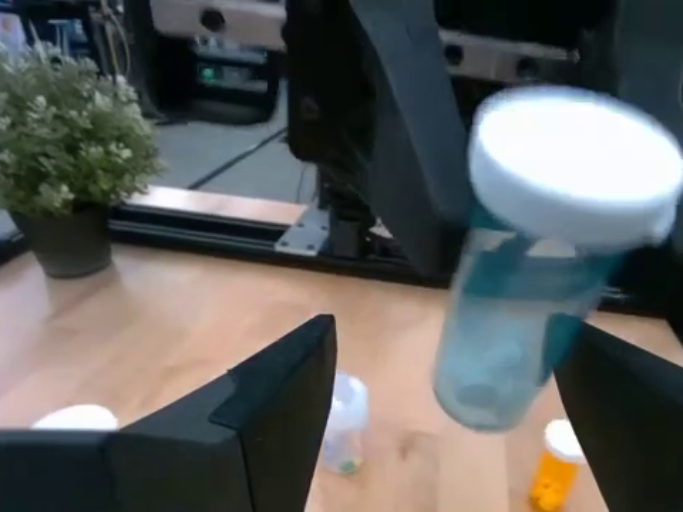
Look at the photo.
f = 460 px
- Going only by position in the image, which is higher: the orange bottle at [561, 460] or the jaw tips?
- the jaw tips
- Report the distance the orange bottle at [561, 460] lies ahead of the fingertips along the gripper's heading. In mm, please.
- ~116 mm
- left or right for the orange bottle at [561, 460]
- right
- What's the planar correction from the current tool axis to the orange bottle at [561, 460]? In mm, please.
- 86 mm to the right, 146 mm down
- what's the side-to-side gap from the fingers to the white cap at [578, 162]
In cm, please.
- 1.1 cm to the right
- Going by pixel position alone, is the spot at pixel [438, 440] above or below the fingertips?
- below
